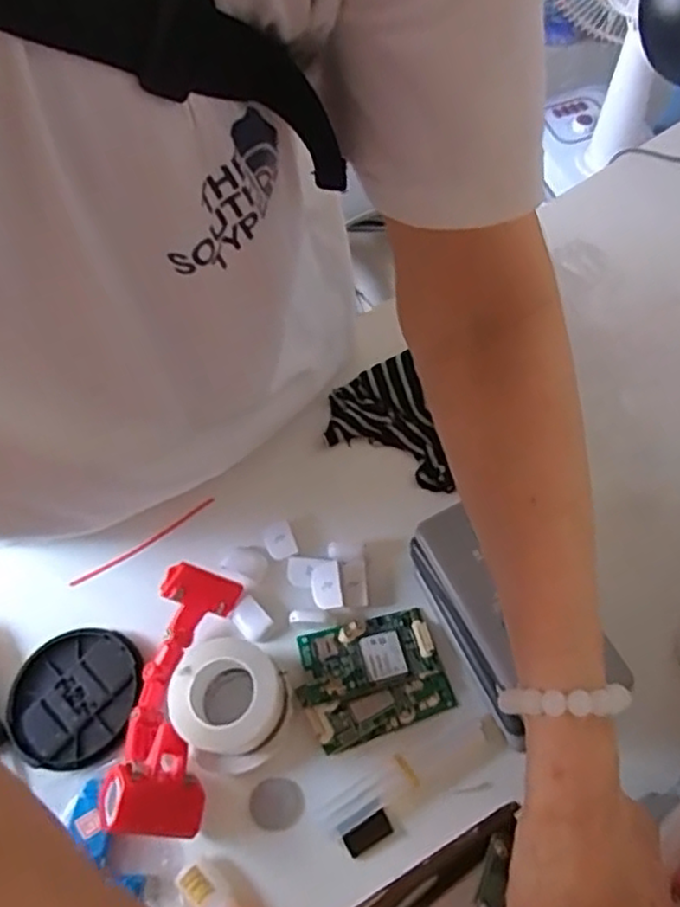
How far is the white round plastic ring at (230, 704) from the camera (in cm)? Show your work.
Edge pixels: (228, 636), (228, 756)
Physical span: about 7.4 cm
Span in the image = 756 - 636 = 120 px
Focal length: about 680 px
Distance = focal length * physical span / span in the image = 680 * 7.4 / 120 = 41.9 cm
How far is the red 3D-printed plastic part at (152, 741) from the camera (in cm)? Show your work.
Edge pixels: (194, 564), (145, 836)
Physical span: about 17.7 cm
Span in the image = sqrt((194 - 145)^2 + (836 - 564)^2) = 276 px
Distance = focal length * physical span / span in the image = 680 * 17.7 / 276 = 43.6 cm
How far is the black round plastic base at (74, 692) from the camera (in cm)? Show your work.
Edge pixels: (75, 629), (75, 770)
Physical span: about 9.4 cm
Span in the image = 770 - 629 = 141 px
Distance = focal length * physical span / span in the image = 680 * 9.4 / 141 = 45.3 cm
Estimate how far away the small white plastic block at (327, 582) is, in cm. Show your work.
Edge pixels: (323, 561), (328, 610)
Physical span: about 3.5 cm
Span in the image = sqrt((328 - 323)^2 + (610 - 561)^2) = 49 px
Distance = focal length * physical span / span in the image = 680 * 3.5 / 49 = 48.6 cm
